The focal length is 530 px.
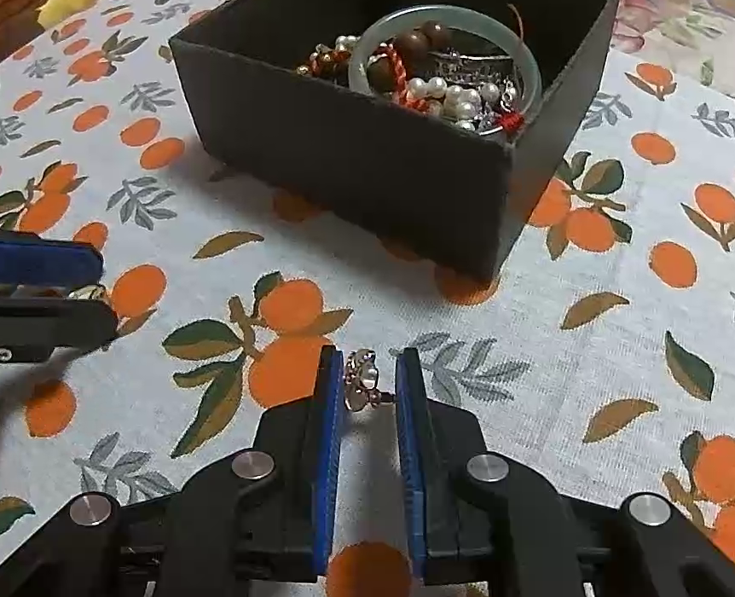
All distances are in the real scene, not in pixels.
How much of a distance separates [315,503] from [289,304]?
0.298 feet

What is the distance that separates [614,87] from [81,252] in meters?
0.239

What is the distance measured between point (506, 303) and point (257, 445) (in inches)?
3.70

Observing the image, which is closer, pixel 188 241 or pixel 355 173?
pixel 355 173

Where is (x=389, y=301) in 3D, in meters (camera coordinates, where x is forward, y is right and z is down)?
(0.162, 0.007, 0.001)

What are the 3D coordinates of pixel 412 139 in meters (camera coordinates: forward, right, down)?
(0.129, 0.011, -0.040)

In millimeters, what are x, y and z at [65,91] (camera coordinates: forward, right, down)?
(256, -181, -117)

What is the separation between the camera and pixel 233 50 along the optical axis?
18.5 cm

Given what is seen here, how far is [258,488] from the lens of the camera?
7.8 cm

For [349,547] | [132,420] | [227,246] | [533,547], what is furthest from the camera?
[227,246]

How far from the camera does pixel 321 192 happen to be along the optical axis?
0.576 ft

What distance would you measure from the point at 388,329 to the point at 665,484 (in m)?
0.093

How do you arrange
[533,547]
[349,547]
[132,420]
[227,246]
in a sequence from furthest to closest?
[227,246] → [132,420] → [349,547] → [533,547]

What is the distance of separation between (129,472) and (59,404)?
0.037 metres

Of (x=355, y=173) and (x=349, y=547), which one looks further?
(x=355, y=173)

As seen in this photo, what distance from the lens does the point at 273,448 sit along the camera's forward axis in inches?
3.63

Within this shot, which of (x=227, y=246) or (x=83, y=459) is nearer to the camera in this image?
(x=83, y=459)

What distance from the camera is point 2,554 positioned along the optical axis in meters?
0.119

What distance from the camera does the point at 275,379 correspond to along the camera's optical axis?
0.150m

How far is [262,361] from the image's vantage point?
0.153 meters

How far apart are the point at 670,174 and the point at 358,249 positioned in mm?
130

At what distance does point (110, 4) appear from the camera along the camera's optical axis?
12.82 inches

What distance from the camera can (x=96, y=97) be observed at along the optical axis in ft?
0.806
